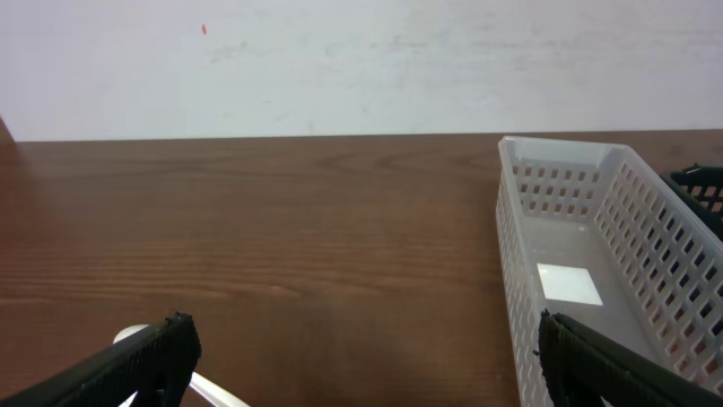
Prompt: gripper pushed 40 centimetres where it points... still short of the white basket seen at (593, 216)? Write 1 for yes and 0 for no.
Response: 0

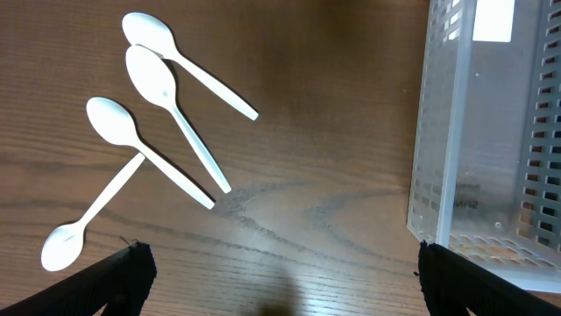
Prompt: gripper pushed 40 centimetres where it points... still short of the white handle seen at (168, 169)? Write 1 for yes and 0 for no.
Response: 0

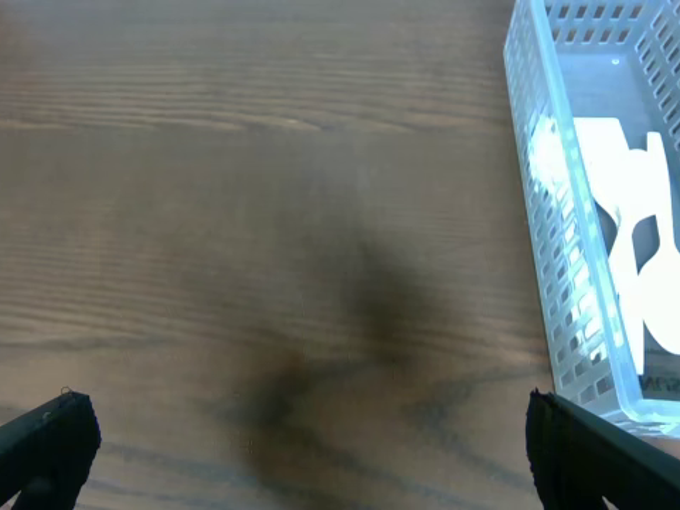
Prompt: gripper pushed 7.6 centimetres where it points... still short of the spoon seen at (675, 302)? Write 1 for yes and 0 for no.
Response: 1

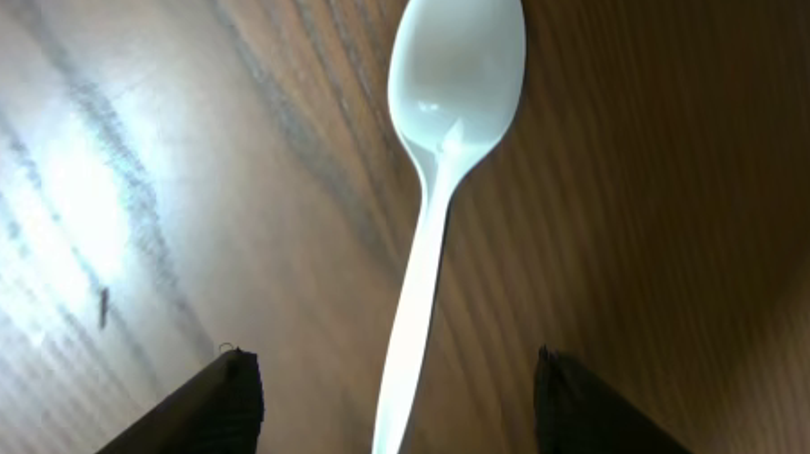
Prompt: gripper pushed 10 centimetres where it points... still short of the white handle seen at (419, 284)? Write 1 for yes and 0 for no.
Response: 0

